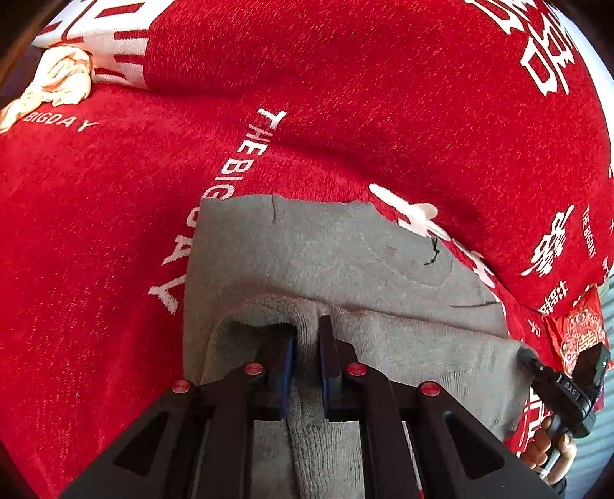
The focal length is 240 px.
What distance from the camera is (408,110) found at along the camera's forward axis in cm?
19.2

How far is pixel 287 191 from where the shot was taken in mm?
235

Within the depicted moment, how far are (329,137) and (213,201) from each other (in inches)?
5.70

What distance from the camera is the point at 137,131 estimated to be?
0.181m

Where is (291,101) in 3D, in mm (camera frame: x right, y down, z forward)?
(-19, -172, 211)

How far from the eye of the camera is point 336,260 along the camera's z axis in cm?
18.9

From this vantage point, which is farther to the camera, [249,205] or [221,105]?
[221,105]

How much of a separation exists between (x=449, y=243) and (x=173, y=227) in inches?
15.13

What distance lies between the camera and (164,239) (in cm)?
17.0

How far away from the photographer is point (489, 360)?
0.629 ft

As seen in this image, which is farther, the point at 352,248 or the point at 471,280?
the point at 471,280

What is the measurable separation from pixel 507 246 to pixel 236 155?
0.435m

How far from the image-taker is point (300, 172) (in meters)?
0.258

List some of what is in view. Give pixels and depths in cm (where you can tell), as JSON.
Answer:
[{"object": "red cover", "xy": [96, 230]}, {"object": "small grey knit garment", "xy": [326, 246], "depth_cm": 19.2}, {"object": "cream crumpled cloth", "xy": [58, 81]}, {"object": "back cushion", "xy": [345, 58]}]

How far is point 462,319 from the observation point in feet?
0.756

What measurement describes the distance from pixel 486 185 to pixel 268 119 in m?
0.281

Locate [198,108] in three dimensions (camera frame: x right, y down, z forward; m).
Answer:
(-0.137, -0.191, 0.226)

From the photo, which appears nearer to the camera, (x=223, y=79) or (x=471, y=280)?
(x=223, y=79)
